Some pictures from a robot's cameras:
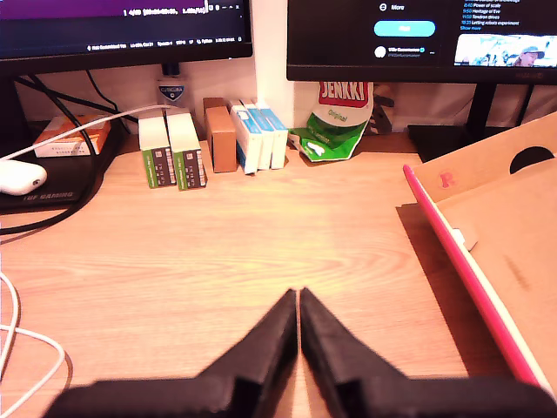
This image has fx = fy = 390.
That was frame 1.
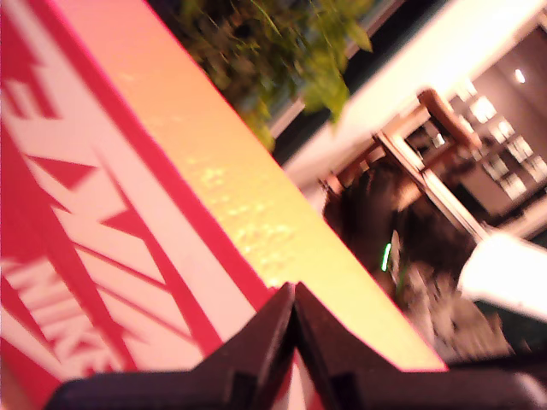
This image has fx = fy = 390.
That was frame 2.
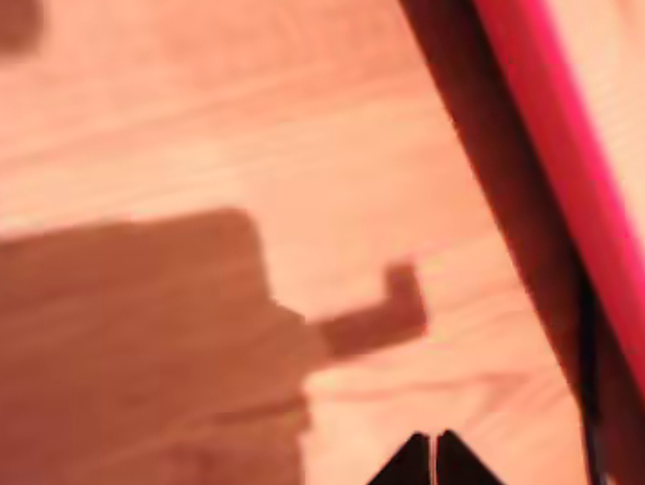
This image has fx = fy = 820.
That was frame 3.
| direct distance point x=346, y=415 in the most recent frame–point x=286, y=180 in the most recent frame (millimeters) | 59 |
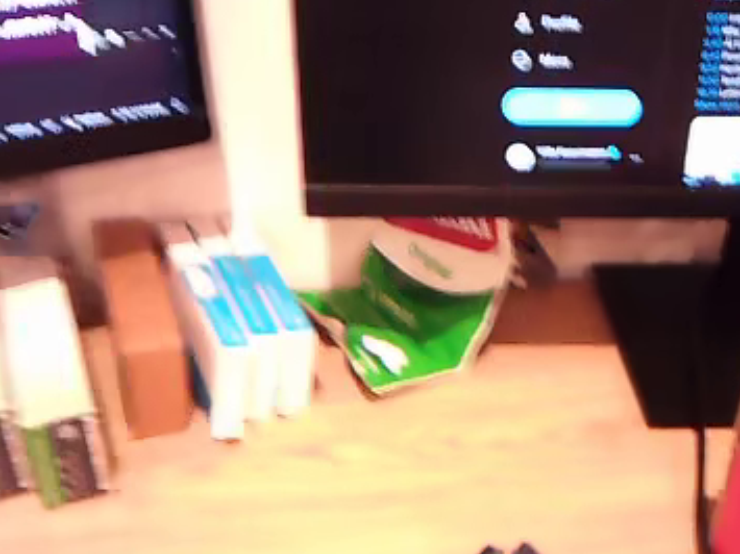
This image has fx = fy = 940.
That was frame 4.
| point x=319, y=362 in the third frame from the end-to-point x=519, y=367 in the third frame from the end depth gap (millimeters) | 378 |
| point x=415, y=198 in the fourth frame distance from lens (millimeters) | 492 |
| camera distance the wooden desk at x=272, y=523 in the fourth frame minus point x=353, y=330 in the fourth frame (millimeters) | -122 |
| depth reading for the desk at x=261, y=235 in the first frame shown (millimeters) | 390 |
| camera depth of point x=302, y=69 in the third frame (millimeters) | 201 |
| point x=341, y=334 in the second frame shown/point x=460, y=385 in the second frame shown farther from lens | point x=341, y=334 in the second frame shown |
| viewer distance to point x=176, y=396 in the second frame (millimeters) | 54 |
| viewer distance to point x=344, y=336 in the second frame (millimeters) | 92 |
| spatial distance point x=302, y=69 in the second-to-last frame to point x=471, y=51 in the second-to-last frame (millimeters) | 52 |
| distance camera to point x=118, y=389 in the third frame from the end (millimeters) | 55 |
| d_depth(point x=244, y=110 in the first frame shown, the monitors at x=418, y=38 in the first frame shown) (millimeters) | 116 |
